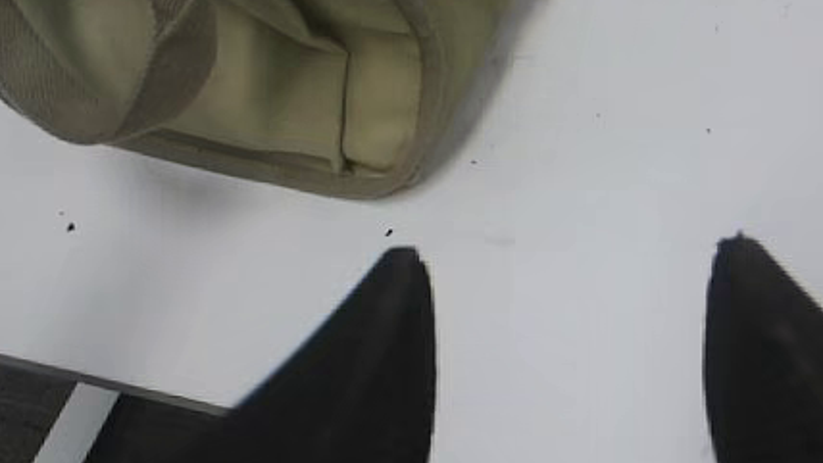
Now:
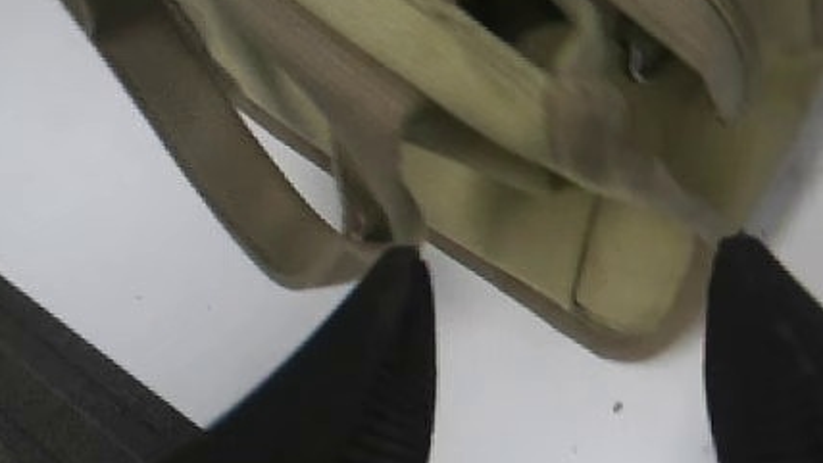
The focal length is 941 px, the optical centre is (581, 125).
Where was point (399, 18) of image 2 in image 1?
out of view
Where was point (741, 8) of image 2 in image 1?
out of view
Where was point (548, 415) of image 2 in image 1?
[334, 260]
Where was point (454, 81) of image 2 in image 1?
out of view
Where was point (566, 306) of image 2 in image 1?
[335, 161]
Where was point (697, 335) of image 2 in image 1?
[442, 179]
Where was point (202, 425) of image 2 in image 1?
[17, 352]
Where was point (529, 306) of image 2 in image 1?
[308, 186]
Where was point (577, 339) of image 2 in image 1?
[350, 197]
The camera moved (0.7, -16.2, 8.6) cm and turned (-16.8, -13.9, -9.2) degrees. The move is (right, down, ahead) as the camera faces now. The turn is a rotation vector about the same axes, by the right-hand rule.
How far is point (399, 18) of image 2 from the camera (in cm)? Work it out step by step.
Same point in image 1: out of view, so can't triangulate
Depth ≈ 15.9 cm
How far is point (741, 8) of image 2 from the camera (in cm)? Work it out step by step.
Same point in image 1: out of view, so can't triangulate
Depth ≈ 18.6 cm
